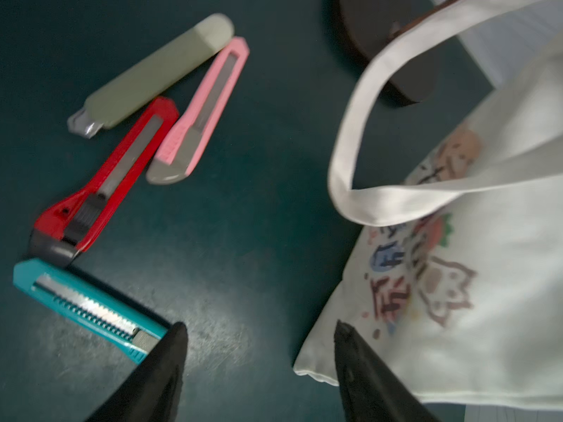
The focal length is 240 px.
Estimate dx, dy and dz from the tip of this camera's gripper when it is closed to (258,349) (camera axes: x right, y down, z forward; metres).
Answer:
(-0.020, 0.100, 0.178)

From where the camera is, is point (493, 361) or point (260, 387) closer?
point (493, 361)

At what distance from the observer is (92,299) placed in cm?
18.2

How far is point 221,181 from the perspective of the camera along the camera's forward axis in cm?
23.9

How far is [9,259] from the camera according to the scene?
16.1cm

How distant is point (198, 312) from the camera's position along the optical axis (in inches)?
9.28

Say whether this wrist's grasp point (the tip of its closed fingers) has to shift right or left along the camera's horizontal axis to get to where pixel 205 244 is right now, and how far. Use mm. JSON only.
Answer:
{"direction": "left", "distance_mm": 70}

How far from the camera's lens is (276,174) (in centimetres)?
27.2

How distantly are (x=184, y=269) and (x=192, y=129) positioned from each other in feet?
0.414

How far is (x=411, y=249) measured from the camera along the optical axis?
21.2 centimetres

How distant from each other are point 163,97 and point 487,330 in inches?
11.35

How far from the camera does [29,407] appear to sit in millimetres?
172

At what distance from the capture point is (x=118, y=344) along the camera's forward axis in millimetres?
194

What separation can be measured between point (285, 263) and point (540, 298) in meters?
0.198

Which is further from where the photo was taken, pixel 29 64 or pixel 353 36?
pixel 353 36

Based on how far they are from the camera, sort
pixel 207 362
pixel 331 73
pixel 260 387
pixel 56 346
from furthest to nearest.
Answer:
pixel 331 73 → pixel 260 387 → pixel 207 362 → pixel 56 346

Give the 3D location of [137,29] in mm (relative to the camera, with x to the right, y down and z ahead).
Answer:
(-127, -150, 194)

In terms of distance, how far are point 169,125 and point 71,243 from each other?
0.120 meters

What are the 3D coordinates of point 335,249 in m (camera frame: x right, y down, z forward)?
(0.070, 0.048, 0.325)

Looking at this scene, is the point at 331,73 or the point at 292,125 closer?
the point at 292,125

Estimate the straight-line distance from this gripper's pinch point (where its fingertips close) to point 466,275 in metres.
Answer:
0.138

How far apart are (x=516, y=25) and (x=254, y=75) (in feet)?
1.629

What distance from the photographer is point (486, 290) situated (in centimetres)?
15.3

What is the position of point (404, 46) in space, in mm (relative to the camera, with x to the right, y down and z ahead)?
(86, -109, 173)

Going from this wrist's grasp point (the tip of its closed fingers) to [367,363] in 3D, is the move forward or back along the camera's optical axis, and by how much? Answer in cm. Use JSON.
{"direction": "back", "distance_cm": 1.9}

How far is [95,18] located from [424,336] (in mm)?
338

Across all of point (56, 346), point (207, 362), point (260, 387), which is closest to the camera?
point (56, 346)
